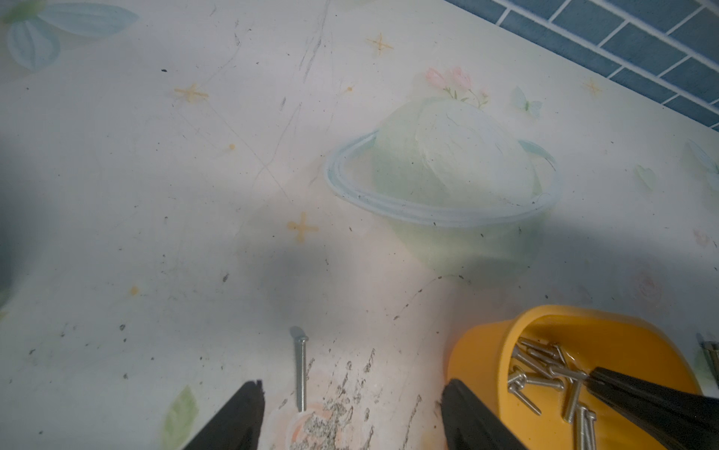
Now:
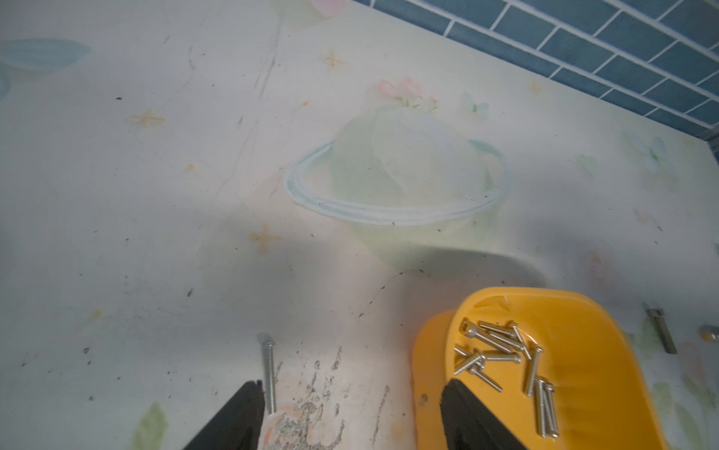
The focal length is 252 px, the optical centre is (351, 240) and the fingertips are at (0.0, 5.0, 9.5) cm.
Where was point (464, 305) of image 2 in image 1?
[518, 323]
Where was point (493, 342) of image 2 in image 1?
[534, 364]
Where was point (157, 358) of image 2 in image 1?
[191, 342]
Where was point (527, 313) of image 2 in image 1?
[575, 335]
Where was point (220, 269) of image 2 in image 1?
[256, 256]
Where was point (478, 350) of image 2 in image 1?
[518, 368]
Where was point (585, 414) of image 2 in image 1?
[627, 447]
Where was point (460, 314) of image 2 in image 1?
[513, 332]
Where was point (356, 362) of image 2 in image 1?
[389, 366]
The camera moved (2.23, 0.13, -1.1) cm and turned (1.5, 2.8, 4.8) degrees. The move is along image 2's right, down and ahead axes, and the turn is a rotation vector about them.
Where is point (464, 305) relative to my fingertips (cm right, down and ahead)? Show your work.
Match in image 1: (518, 323)
Lens distortion: small
Corrected for the turn = (518, 323) rotated by (-1.5, -2.8, -4.8) degrees = (508, 314)
Parallax in x = 508 - 464 = 44 px
Pixels from centre = 508 - 351 = 157 px
Depth = (focal length * move right - pixels from centre * move ahead) / parallax = (252 * 2.23 - 157 * (-1.1)) / 44 = (561.96 - (-172.7)) / 44 = 734.66 / 44 = 16.7 cm
Right of the camera ~ 7.5 cm
Down from the camera ~ 4.0 cm
Offset = (right, down, depth) - fingertips = (7.5, 4.0, 16.7) - (0.0, 5.0, 9.5) = (7.5, -1.0, 7.2) cm
Is that point where the fingertips would close? no
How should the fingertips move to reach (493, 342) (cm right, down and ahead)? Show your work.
Match in image 1: (534, 364)
Lens distortion: small
Corrected for the turn = (534, 364) rotated by (-1.5, -2.8, -4.8) degrees = (528, 353)
Parallax in x = 528 - 493 = 35 px
Pixels from centre = 528 - 351 = 177 px
Depth = (focal length * move right - pixels from centre * move ahead) / parallax = (252 * 2.23 - 177 * (-1.1)) / 35 = (561.96 - (-194.7)) / 35 = 756.66 / 35 = 21.6 cm
Right of the camera ~ 12.1 cm
Down from the camera ~ 8.1 cm
Offset = (right, down, depth) - fingertips = (12.1, 8.1, 21.6) - (0.0, 5.0, 9.5) = (12.1, 3.1, 12.1) cm
Is that point where the fingertips would close? no
